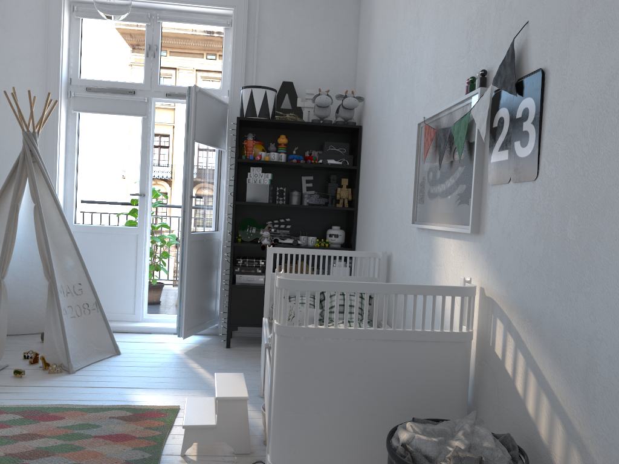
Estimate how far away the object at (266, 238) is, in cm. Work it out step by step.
Endpoints: (267, 224), (269, 247)
True size ≈ 16.5 cm
Size in the image = √((269 − 267)² + (247 − 224)²) = 23 px
Focal length ≈ 540 px
Depth = focal length × true size / size in the image = 540 × 16.5 / 23 = 387.4 cm
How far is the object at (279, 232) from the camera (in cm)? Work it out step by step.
Endpoints: (264, 230), (290, 230)
True size ≈ 20.6 cm
Size in the image = 290 − 264 = 26 px
Depth = focal length × true size / size in the image = 540 × 20.6 / 26 = 427.8 cm
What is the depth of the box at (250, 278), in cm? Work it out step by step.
Endpoints: (235, 279), (264, 279)
True size ≈ 21.9 cm
Size in the image = 264 − 235 = 29 px
Depth = focal length × true size / size in the image = 540 × 21.9 / 29 = 407.8 cm
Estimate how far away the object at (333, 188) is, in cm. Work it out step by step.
Endpoints: (334, 174), (330, 206)
True size ≈ 25.1 cm
Size in the image = √((334 − 330)² + (206 − 174)²) = 32 px
Depth = focal length × true size / size in the image = 540 × 25.1 / 32 = 423.6 cm
